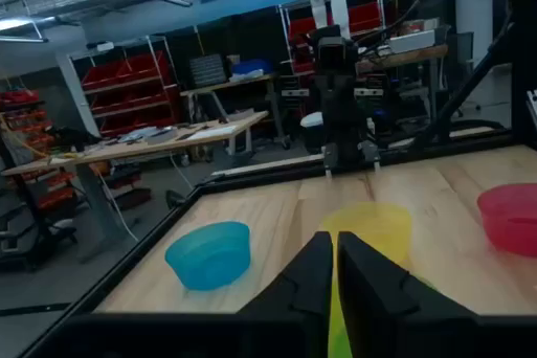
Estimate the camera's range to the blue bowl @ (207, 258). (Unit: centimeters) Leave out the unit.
47.8
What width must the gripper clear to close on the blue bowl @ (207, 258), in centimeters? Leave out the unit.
10.4
